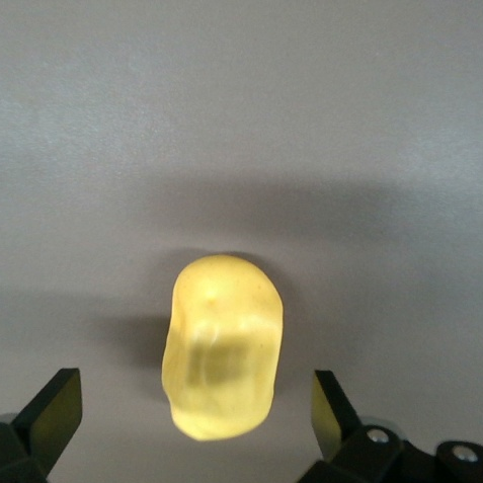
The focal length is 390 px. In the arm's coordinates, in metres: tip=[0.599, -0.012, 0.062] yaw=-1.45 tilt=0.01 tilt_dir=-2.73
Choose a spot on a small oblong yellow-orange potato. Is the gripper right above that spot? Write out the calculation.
Small oblong yellow-orange potato: at (224, 338)
Where the gripper would land: (198, 388)
Offset right in the image ≈ 0.012 m
Offset up in the image ≈ 0.023 m
Image right, in the arm's axes = (cos(yaw), sin(yaw)) = (cos(-1.45), sin(-1.45)) = (0.121, -0.993)
Image up, in the arm's axes = (-sin(yaw), cos(yaw)) = (0.993, 0.121)
Move = offset right * image right + offset up * image up = 0.012 * (0.121, -0.993) + 0.023 * (0.993, 0.121) = (0.024, -0.009) m
New position = tip + move = (0.599, -0.012) + (0.024, -0.009) = (0.623, -0.021) m
Length of the move = sqrt(0.024^2 + (-0.009)^2) = 0.026 m
Lined up (within 0.02 m)? 0.026 >= 0.02, so no
